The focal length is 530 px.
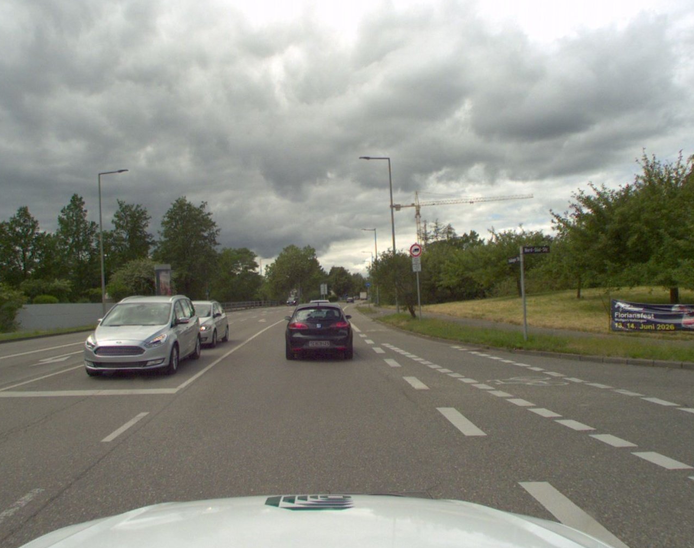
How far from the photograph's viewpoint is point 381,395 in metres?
8.29

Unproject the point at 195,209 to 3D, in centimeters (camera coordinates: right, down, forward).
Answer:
(-2053, -840, 6904)

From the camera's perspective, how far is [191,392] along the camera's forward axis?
853cm

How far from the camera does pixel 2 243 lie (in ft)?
219

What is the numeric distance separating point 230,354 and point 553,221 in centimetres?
2323

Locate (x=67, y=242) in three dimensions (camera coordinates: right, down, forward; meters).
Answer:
(-39.48, -4.37, 70.90)

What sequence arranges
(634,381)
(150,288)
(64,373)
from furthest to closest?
1. (150,288)
2. (64,373)
3. (634,381)

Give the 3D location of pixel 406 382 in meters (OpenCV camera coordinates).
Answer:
(1.02, 1.94, 9.51)

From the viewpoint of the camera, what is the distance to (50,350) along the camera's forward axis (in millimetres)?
16390

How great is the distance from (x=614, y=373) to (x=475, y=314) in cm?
1965

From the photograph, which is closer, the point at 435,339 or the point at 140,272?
the point at 435,339

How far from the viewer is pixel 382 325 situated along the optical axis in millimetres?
28711

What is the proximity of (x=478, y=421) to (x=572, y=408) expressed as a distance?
5.30ft

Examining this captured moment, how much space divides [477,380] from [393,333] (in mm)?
12432

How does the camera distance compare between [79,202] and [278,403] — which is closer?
[278,403]

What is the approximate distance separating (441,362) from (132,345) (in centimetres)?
691

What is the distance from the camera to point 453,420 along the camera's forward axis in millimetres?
6500

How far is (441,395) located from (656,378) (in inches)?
180

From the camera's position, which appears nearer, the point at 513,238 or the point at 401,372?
the point at 401,372

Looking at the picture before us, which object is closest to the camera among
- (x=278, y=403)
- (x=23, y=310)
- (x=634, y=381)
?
(x=278, y=403)

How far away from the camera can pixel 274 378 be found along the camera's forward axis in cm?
1008

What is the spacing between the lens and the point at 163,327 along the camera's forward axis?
429 inches

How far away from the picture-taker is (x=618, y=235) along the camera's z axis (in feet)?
78.6
